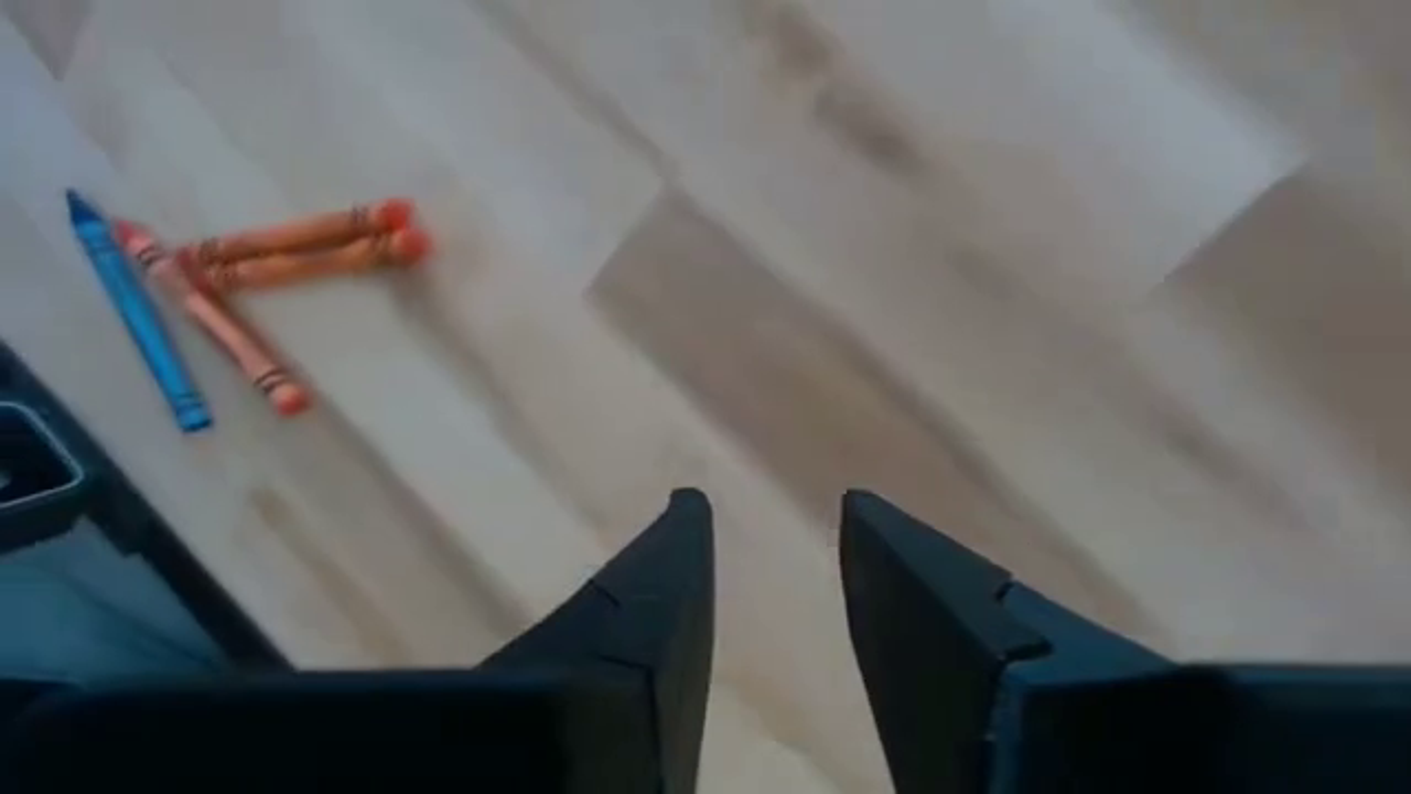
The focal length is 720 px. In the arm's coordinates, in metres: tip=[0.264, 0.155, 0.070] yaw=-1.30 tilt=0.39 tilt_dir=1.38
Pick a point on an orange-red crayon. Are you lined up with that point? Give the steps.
Orange-red crayon: at (217, 320)
Spot straight below the gripper: (867, 415)
Gap right in the picture: about -0.208 m
Gap up in the picture: about 0.019 m
Picture right, in the arm's axes = (cos(yaw), sin(yaw)) = (cos(-1.30), sin(-1.30)) = (0.267, -0.964)
Picture up, in the arm's axes = (-sin(yaw), cos(yaw)) = (0.964, 0.267)
Move = gap right * picture right + gap up * picture up = -0.208 * (0.267, -0.964) + 0.019 * (0.964, 0.267) = (-0.037, 0.206) m
Goal = tip + move = (0.264, 0.155) + (-0.037, 0.206) = (0.227, 0.361) m
Length of the move = sqrt((-0.037)^2 + 0.206^2) = 0.209 m
Lined up (within 0.02 m)? 0.209 >= 0.02, so no
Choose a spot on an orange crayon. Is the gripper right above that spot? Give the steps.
Orange crayon: at (325, 230)
Spot straight below the gripper: (867, 415)
Gap right in the picture: about -0.160 m
Gap up in the picture: about 0.048 m
Picture right, in the arm's axes = (cos(yaw), sin(yaw)) = (cos(-1.30), sin(-1.30)) = (0.267, -0.964)
Picture up, in the arm's axes = (-sin(yaw), cos(yaw)) = (0.964, 0.267)
Move = gap right * picture right + gap up * picture up = -0.160 * (0.267, -0.964) + 0.048 * (0.964, 0.267) = (0.004, 0.167) m
Goal = tip + move = (0.264, 0.155) + (0.004, 0.167) = (0.268, 0.322) m
Length of the move = sqrt(0.004^2 + 0.167^2) = 0.167 m
Lined up (within 0.02 m)? 0.167 >= 0.02, so no
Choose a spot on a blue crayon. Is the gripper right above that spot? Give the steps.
Blue crayon: at (128, 298)
Spot straight below the gripper: (867, 415)
Gap right in the picture: about -0.248 m
Gap up in the picture: about 0.025 m
Picture right, in the arm's axes = (cos(yaw), sin(yaw)) = (cos(-1.30), sin(-1.30)) = (0.267, -0.964)
Picture up, in the arm's axes = (-sin(yaw), cos(yaw)) = (0.964, 0.267)
Move = gap right * picture right + gap up * picture up = -0.248 * (0.267, -0.964) + 0.025 * (0.964, 0.267) = (-0.042, 0.246) m
Goal = tip + move = (0.264, 0.155) + (-0.042, 0.246) = (0.222, 0.401) m
Length of the move = sqrt((-0.042)^2 + 0.246^2) = 0.250 m
Lined up (within 0.02 m)? 0.250 >= 0.02, so no
